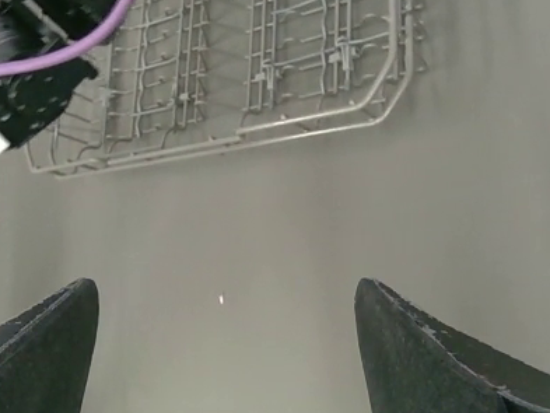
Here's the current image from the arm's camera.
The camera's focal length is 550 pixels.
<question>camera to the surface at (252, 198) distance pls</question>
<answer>About 54.6 centimeters</answer>
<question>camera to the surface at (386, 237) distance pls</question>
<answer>About 46.6 centimeters</answer>
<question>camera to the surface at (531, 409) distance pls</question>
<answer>About 6.7 centimeters</answer>
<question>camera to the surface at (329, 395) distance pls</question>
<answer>About 46.8 centimeters</answer>
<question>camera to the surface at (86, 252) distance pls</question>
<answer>About 66.9 centimeters</answer>
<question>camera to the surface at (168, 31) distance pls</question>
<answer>About 64.9 centimeters</answer>
